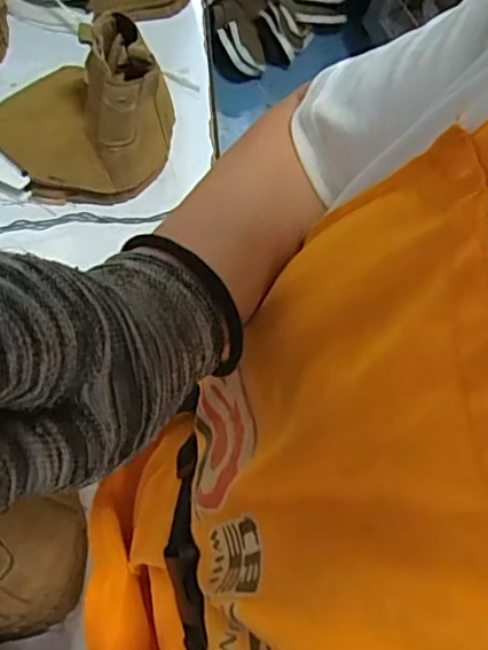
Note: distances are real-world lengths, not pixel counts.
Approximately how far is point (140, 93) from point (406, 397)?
0.513 meters

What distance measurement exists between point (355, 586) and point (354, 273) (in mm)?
113

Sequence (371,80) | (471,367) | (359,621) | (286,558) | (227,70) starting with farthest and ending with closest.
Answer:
(227,70)
(371,80)
(286,558)
(359,621)
(471,367)

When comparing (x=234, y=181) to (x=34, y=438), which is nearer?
(x=34, y=438)

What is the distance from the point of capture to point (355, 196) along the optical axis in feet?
0.933

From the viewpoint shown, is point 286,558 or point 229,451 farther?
point 229,451

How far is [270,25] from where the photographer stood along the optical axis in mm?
1918

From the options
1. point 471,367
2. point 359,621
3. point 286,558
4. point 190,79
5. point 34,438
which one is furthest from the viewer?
point 190,79

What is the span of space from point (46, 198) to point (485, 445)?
638 millimetres

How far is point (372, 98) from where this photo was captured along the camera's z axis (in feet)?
0.998

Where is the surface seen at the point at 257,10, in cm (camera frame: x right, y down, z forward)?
(3.8, -92.1, 189.2)

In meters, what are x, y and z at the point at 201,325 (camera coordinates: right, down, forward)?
(-0.016, 0.000, 0.242)

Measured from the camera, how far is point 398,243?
0.791 feet

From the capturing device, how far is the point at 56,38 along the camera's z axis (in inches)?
33.01

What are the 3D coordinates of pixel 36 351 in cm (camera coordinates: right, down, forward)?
(-5.1, 0.6, 15.8)

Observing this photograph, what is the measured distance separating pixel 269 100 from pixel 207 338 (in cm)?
179.0

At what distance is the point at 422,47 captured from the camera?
288 millimetres

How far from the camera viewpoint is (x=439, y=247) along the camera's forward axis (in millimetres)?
225

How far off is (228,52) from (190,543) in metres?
1.780

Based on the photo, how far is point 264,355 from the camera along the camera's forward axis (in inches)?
11.18

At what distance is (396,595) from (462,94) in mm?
173

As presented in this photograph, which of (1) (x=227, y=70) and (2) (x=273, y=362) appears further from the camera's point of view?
(1) (x=227, y=70)

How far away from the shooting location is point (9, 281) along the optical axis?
0.168 metres
